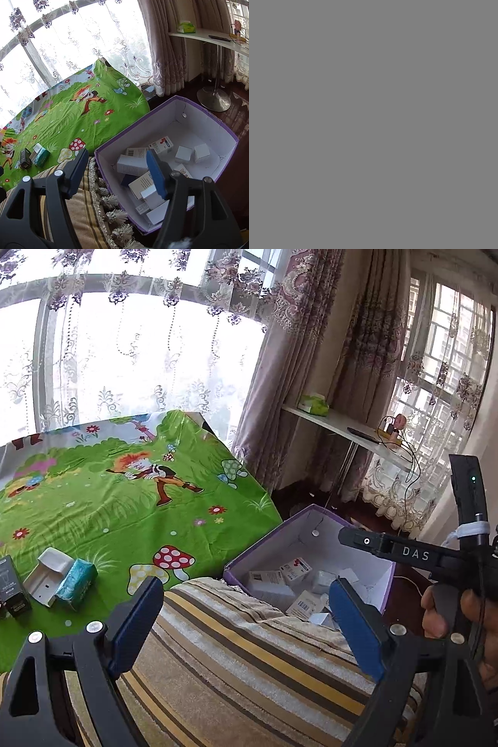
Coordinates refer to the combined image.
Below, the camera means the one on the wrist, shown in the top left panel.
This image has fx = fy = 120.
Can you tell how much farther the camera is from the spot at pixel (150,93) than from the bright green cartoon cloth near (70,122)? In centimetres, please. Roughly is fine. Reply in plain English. Looks like 78 cm.
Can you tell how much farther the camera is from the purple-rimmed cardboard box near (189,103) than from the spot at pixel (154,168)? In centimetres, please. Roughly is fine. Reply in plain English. Looks like 23 cm.
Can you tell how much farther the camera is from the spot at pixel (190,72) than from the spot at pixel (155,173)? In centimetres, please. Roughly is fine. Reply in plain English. Looks like 102 cm.
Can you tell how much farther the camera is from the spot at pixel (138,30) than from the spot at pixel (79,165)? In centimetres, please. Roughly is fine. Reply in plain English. Looks like 65 cm.
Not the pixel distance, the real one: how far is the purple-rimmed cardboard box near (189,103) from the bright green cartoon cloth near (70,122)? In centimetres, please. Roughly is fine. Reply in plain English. It comes to 43 cm.
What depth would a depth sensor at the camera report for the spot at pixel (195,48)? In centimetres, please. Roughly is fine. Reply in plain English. The camera is 93 cm from the spot at pixel (195,48).
